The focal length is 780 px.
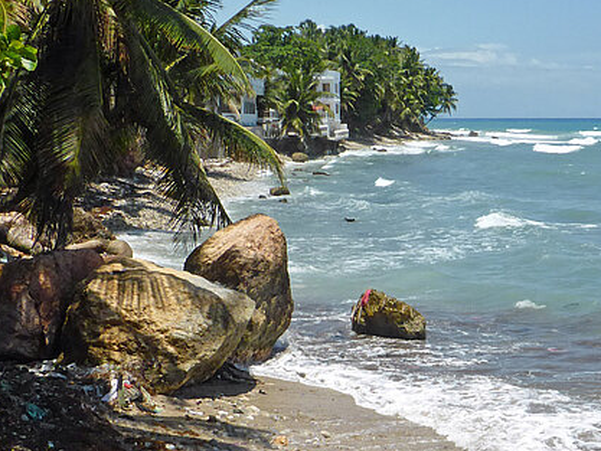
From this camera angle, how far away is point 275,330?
11646mm

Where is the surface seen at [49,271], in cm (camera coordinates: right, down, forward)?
(-297, 54, 941)

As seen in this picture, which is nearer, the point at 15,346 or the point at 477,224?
the point at 15,346

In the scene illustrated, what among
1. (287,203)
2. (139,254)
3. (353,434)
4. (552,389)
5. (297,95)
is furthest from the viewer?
(297,95)

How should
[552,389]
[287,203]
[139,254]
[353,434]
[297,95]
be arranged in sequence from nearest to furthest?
1. [353,434]
2. [552,389]
3. [139,254]
4. [287,203]
5. [297,95]

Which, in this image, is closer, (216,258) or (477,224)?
(216,258)

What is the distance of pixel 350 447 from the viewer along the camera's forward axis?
8.29 meters

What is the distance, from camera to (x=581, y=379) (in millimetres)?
11196

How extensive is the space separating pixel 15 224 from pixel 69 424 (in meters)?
9.02

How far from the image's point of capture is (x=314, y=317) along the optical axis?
14.5 metres

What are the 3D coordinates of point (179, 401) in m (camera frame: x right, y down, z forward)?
(-1.34, 1.95, 8.84)

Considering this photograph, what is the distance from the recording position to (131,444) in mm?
7124

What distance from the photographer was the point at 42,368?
28.4ft

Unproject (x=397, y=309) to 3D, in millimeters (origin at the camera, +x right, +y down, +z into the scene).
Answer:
(1618, 1391, 13109)

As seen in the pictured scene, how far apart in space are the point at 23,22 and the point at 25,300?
449cm

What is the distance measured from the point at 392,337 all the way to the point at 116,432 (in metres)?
6.59

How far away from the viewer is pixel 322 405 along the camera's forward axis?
31.5 feet

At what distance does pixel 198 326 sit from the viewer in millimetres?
9050

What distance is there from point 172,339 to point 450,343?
19.0 feet

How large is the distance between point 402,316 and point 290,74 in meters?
58.8

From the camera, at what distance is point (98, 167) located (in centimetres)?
1033

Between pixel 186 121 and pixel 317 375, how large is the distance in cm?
405

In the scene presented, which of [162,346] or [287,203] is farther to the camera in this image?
[287,203]
